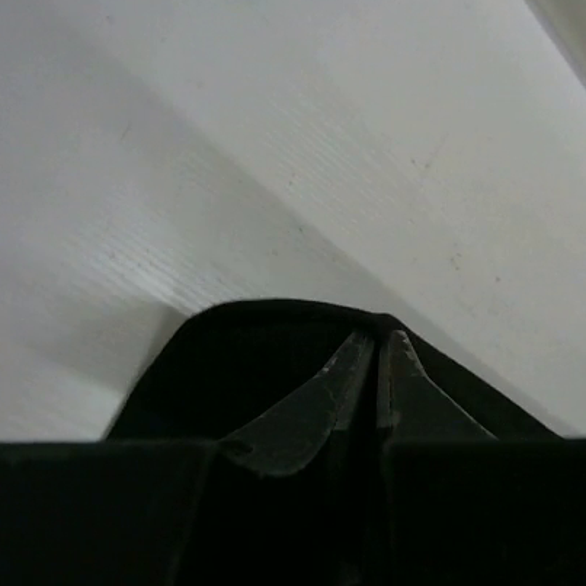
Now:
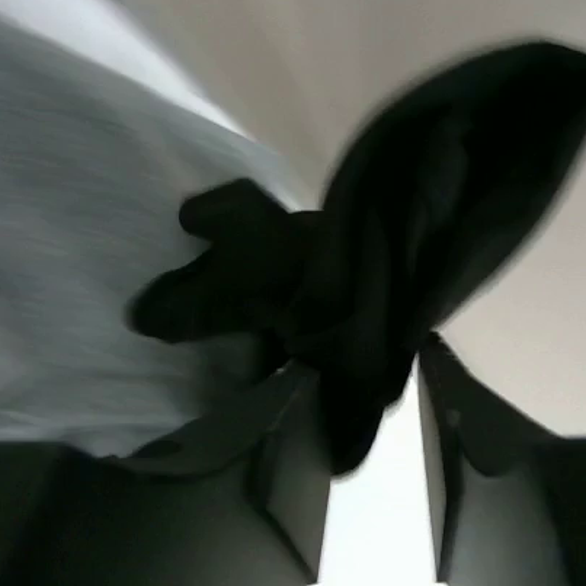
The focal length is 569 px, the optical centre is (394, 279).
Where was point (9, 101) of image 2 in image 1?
out of view
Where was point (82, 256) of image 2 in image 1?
out of view
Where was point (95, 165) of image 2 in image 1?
out of view
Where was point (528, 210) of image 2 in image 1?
moved
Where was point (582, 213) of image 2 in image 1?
out of view
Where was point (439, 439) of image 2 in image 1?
on the gripper
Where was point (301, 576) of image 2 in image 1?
on the gripper
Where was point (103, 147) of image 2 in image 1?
out of view
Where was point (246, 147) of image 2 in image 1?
out of view
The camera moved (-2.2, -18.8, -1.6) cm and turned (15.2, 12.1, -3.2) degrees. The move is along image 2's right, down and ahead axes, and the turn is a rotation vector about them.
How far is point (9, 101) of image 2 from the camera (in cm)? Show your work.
In image 1: out of view, so can't triangulate
Depth by eye: about 21.6 cm
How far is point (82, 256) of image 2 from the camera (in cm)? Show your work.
In image 1: out of view, so can't triangulate
Depth by eye: about 22.6 cm
